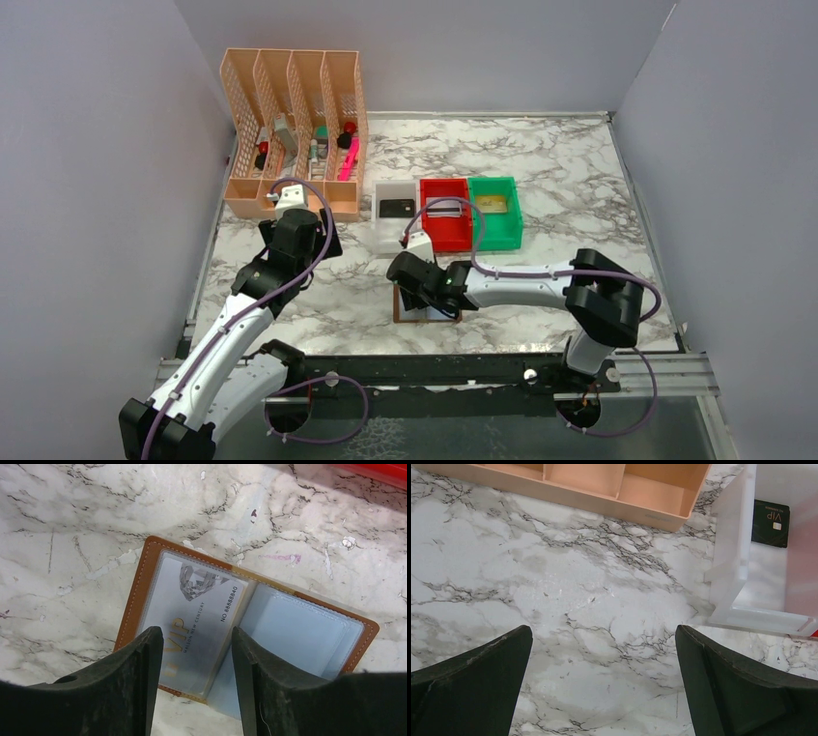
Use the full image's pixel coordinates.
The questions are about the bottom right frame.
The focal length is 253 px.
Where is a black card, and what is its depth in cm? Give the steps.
Pixel: (771, 521)
Edges: (769, 545), (772, 503)
Apparent size = √((772 − 769)² + (545 − 503)²) = 42 px
Real size ≈ 5.6 cm
Depth = focal length × real size / apparent size = 253 × 5.6 / 42 = 33.7 cm
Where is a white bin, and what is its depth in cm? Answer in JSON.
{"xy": [728, 543], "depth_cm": 26.4}
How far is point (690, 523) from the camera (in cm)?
31.9
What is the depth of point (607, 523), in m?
0.309
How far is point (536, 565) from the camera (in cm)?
29.6
